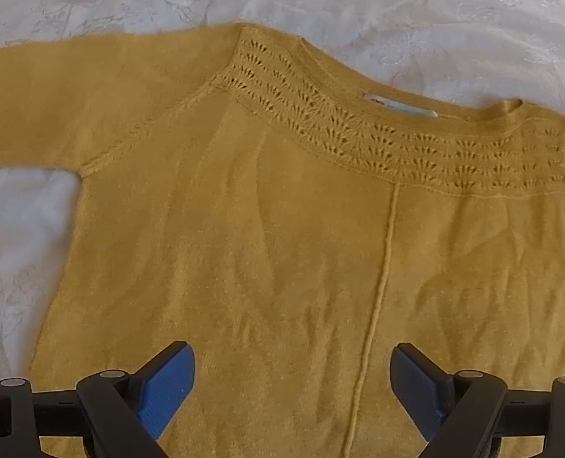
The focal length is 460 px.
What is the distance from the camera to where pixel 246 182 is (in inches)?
11.72

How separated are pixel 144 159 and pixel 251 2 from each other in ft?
0.597

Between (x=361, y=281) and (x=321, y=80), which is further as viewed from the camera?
(x=321, y=80)

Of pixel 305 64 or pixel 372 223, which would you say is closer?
pixel 372 223

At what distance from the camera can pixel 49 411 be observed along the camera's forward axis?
8.3cm

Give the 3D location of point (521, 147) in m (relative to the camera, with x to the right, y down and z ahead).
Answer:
(0.186, -0.066, 0.318)

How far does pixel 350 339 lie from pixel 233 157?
0.467ft

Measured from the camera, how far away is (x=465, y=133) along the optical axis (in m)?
0.320

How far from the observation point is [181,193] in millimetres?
292

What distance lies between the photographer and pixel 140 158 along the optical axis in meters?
0.303

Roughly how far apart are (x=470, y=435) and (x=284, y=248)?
8.29 inches

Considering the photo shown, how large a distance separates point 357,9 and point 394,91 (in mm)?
99

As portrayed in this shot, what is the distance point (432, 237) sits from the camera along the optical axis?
28.3 centimetres

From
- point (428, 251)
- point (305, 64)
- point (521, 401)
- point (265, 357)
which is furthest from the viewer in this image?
point (305, 64)

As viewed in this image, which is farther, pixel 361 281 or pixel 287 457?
pixel 361 281

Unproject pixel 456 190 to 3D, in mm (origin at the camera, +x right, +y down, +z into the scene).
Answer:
(120, -28, 299)

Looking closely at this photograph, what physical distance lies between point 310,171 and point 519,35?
27.3cm

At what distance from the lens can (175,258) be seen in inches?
10.74

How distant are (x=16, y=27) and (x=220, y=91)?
0.238 metres

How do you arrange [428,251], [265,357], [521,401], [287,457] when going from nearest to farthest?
[521,401] → [287,457] → [265,357] → [428,251]

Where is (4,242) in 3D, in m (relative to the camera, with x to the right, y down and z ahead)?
(-0.195, 0.007, 0.277)

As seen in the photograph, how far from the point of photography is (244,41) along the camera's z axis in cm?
34.9

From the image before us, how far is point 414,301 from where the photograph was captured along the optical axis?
0.870ft
